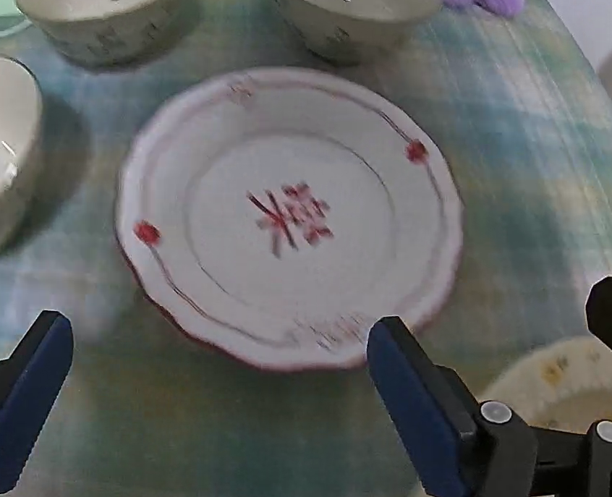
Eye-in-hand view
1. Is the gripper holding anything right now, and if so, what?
Nothing, it's empty
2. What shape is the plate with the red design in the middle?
It is round with a gently scalloped edge.
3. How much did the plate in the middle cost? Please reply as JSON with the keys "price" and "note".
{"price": null, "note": "The photo doesn't show what the plate cost, so I can't tell."}
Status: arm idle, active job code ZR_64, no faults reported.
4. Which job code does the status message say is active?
ZR_64
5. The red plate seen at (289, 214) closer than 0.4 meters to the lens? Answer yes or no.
Yes
